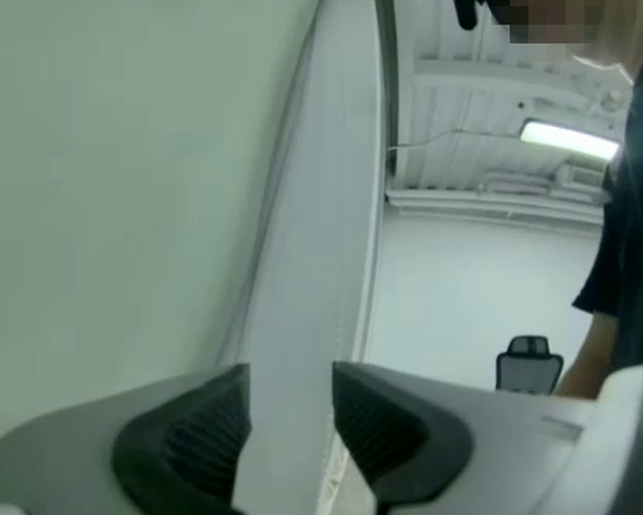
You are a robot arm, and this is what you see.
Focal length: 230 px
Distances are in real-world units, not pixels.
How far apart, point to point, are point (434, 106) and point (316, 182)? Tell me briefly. 1.95 m or so.
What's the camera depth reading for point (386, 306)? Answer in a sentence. Point (386, 306) sits about 2.37 m away.
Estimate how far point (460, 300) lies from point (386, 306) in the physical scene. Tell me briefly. Straight line: 0.81 m.
